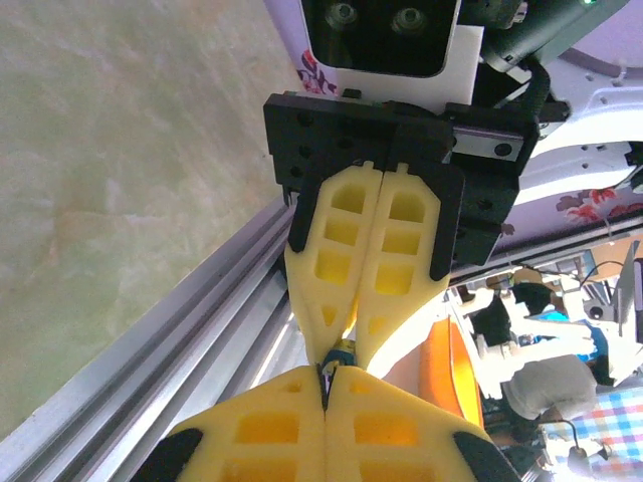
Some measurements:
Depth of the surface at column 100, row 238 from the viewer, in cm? 23.3cm
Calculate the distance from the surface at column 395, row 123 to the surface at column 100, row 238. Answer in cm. 18.8cm
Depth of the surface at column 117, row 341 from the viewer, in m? 0.222m
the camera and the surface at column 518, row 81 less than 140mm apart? nope
